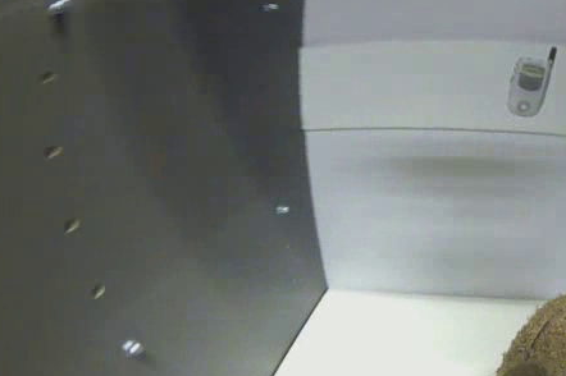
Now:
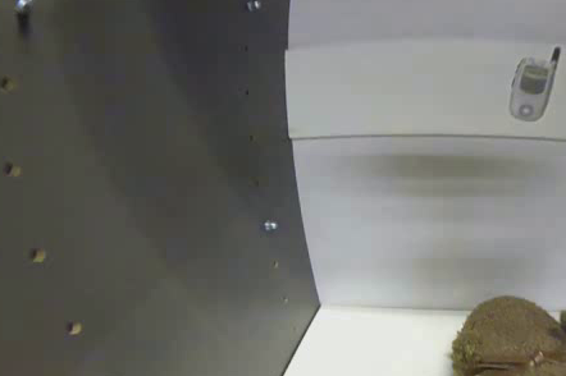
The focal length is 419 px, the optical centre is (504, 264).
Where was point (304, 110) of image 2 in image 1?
[316, 104]
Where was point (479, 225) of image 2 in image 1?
[480, 215]
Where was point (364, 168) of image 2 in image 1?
[372, 158]
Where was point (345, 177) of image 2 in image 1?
[354, 166]
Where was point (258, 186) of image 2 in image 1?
[272, 172]
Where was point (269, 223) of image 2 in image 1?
[281, 207]
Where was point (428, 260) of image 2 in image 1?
[432, 247]
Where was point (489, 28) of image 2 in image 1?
[491, 29]
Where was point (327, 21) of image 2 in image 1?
[339, 21]
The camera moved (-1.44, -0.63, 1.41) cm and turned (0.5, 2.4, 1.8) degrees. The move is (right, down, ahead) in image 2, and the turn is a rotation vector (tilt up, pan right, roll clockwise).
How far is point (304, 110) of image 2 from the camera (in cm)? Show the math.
In image 1: (316, 104)
Lens distortion: too large to triangulate
Depth by eye ≈ 23.8 cm
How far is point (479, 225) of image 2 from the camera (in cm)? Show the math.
In image 1: (480, 215)
Lens distortion: too large to triangulate
Depth by eye ≈ 29.1 cm
